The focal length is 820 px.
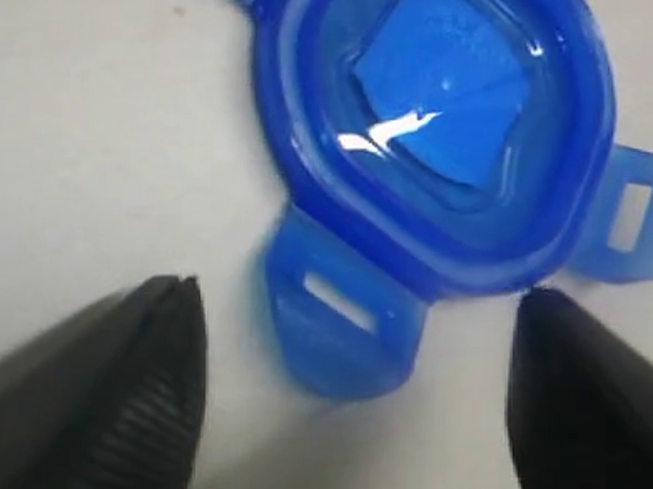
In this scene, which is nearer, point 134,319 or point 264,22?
point 134,319

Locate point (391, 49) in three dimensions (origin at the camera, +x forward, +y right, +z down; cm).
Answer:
(15.9, 1.3, -3.9)

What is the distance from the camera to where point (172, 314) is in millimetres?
117

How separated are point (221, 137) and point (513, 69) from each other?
71 mm

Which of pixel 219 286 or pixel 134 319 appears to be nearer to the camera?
pixel 134 319

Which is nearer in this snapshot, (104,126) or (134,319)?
(134,319)

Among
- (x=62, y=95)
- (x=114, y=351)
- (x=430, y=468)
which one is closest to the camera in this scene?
(x=114, y=351)

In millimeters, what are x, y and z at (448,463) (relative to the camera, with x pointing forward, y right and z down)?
(155, 22, 40)

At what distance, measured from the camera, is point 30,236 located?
4.87 inches

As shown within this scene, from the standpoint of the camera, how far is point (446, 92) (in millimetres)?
164

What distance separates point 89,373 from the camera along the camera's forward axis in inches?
3.76

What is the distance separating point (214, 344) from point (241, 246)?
0.055 feet

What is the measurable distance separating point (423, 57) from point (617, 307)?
0.233ft

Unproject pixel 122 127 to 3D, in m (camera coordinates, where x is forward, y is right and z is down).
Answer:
(0.132, -0.033, -0.019)

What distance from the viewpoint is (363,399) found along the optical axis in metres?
0.15

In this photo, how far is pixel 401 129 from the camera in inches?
6.20

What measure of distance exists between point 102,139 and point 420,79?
64 millimetres

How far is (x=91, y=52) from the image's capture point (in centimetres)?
13.1

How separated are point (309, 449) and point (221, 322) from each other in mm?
26

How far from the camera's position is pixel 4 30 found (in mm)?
125

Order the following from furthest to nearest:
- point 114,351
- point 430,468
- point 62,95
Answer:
point 430,468 > point 62,95 > point 114,351

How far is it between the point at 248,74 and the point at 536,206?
0.07 meters

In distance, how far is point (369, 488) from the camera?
0.480 ft
